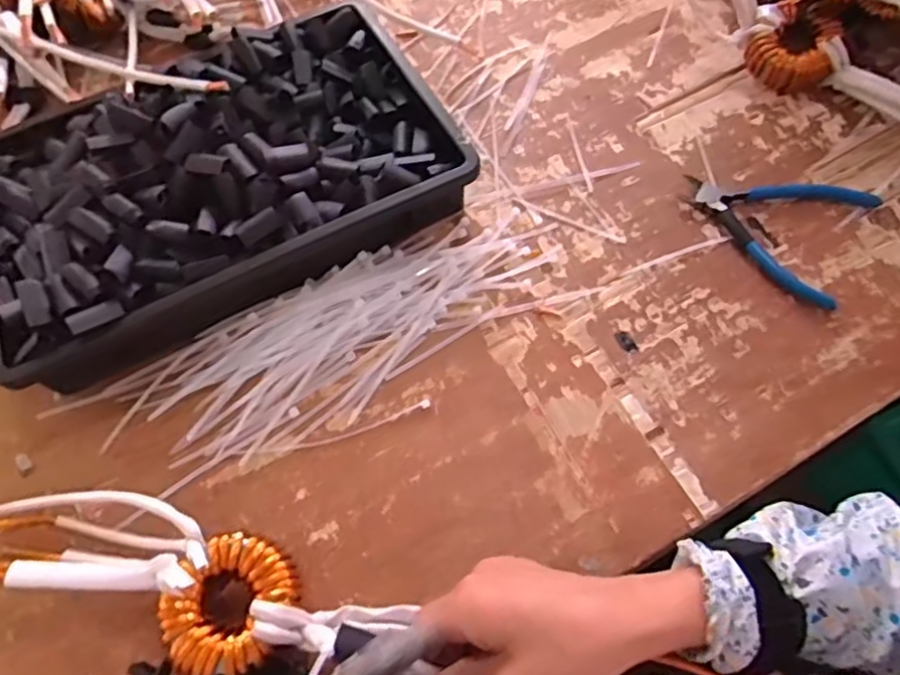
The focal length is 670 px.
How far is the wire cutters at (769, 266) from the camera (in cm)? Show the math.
Endpoints: (686, 175), (835, 308)
Physical span ~ 16.2 cm
Span in the image = sqrt((835 - 686)**2 + (308 - 175)**2) = 200 px
Depth = focal length * physical span / span in the image = 670 * 16.2 / 200 = 54.3 cm
